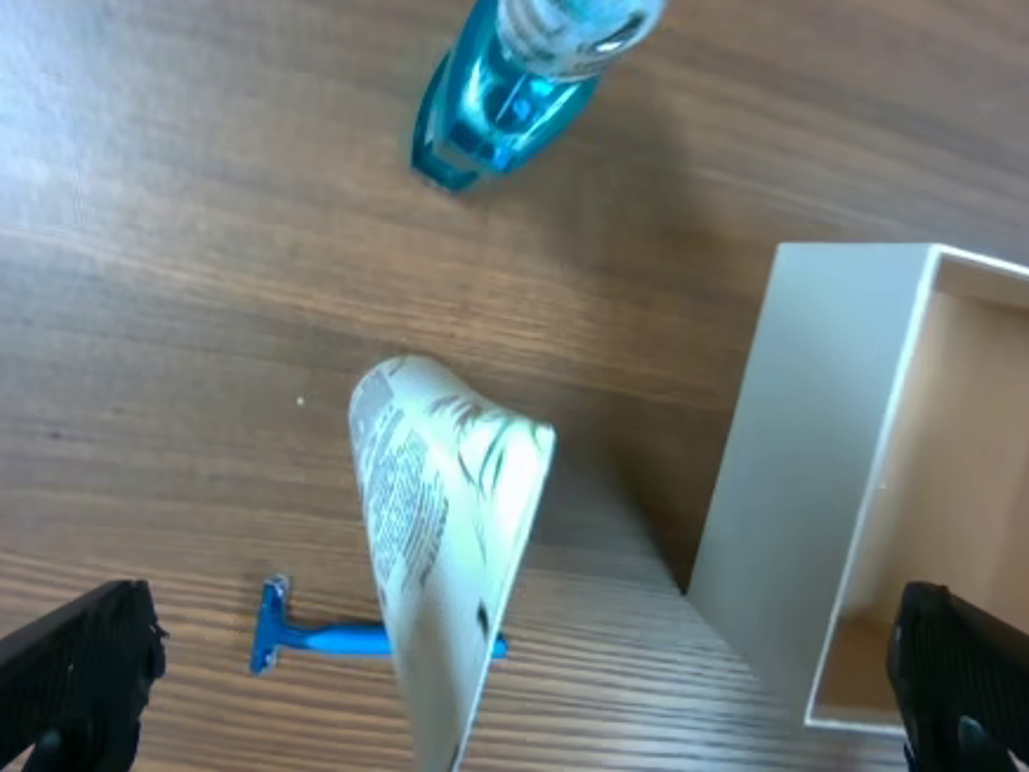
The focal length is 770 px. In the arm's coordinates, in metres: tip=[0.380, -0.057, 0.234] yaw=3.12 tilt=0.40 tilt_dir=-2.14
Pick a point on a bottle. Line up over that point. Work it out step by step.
Bottle: at (565, 12)
Going straight down, the gripper lands at: (447, 456)
Gap right in the image ≈ 0.024 m
Gap up in the image ≈ 0.096 m
Image right, in the arm's axes = (cos(yaw), sin(yaw)) = (cos(3.12), sin(3.12)) = (-1.000, 0.022)
Image up, in the arm's axes = (-sin(yaw), cos(yaw)) = (-0.022, -1.000)
Move = gap right × image right + gap up × image up = 0.024 × (-1.000, 0.022) + 0.096 × (-0.022, -1.000) = (-0.026, -0.095) m
Target = tip + move = (0.380, -0.057) + (-0.026, -0.095) = (0.354, -0.152) m
Distance to move = √((-0.026)² + (-0.095)²) = 0.098 m
Lined up before the move (within 0.02 m)? 0.098 ≥ 0.02, so no
